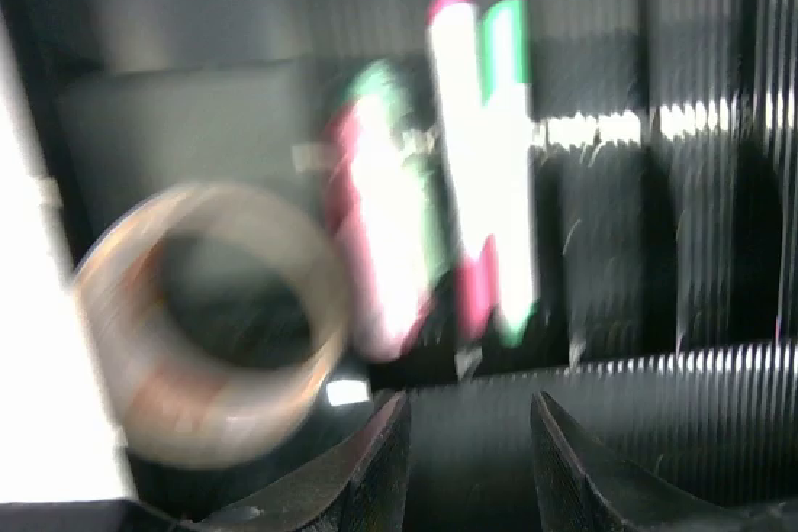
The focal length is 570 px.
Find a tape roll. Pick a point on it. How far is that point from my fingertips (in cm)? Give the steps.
Where the fingertips would meet: at (470, 392), depth ≈ 14.9 cm
Tape roll: at (195, 412), depth ≈ 20.2 cm
Ahead = object depth − fingertip depth = 20.2 − 14.9 = 5.3 cm
Right of the fingertips ≈ -9.8 cm
Down from the fingertips ≈ 1.4 cm
Total distance = √(ahead² + right² + down²) = √(5.3² + (-9.8)² + 1.4²) = 11.2 cm
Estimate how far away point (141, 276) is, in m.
0.21
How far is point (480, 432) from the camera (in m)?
0.26
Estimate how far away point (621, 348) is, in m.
0.26
